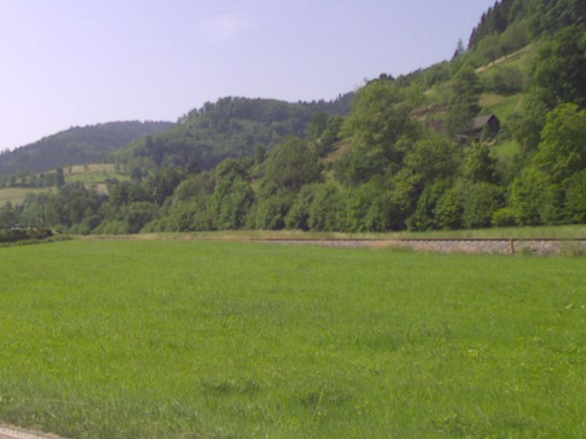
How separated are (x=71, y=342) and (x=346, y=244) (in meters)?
56.8

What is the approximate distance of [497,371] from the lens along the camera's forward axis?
12.3 metres

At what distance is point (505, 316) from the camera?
768 inches

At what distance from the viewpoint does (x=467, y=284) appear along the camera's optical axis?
2826 centimetres

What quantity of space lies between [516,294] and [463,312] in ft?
13.9

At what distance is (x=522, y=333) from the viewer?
1604 cm

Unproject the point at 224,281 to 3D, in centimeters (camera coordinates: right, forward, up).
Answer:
(-295, 3391, -255)

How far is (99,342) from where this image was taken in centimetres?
1641

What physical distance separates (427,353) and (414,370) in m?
1.50

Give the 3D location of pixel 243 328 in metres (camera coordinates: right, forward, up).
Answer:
(-1.14, 17.97, -2.34)

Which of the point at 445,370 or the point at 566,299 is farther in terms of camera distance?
the point at 566,299

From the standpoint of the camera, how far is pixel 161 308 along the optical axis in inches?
960

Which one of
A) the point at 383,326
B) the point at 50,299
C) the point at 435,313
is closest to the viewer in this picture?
the point at 383,326

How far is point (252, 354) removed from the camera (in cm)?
1425

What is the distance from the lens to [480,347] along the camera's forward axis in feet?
46.7

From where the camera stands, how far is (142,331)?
58.9 ft

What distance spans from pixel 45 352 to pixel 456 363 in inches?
291

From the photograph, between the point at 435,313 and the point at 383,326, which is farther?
the point at 435,313

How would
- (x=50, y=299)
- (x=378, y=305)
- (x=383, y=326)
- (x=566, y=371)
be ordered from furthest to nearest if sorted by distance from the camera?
(x=50, y=299) → (x=378, y=305) → (x=383, y=326) → (x=566, y=371)

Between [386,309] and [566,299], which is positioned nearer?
[386,309]

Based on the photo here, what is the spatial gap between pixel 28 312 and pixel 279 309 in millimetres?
8947

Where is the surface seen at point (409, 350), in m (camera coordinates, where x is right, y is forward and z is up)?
(1.96, 14.42, -2.20)

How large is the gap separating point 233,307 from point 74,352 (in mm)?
7651
